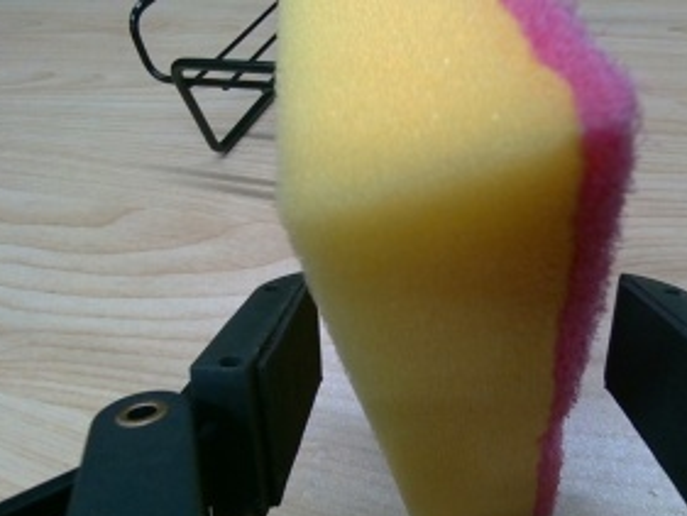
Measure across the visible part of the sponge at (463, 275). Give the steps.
True size ≈ 3.1 cm
Edge pixels: (306, 275), (607, 275)
Size in the image = 607 − 306 = 301 px
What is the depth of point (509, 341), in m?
0.061
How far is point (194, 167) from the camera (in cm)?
23.2
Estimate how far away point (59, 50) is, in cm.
33.3
